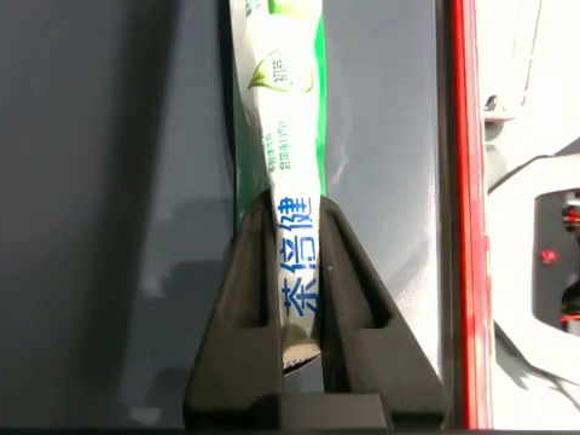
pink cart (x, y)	not in view
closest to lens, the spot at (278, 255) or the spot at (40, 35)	the spot at (278, 255)
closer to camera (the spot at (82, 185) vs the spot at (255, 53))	the spot at (255, 53)
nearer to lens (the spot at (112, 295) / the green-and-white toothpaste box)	the green-and-white toothpaste box
